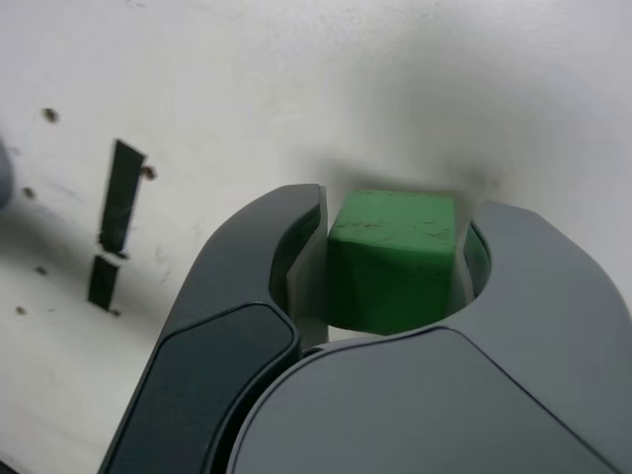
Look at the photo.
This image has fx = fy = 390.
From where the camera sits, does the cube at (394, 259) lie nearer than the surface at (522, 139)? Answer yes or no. Yes
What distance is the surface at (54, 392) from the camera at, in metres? 0.39 m
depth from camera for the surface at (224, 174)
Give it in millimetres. 211 mm
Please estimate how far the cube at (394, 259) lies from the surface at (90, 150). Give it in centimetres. 20 cm
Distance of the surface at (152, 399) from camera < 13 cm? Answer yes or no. Yes
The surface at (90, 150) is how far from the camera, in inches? 9 in
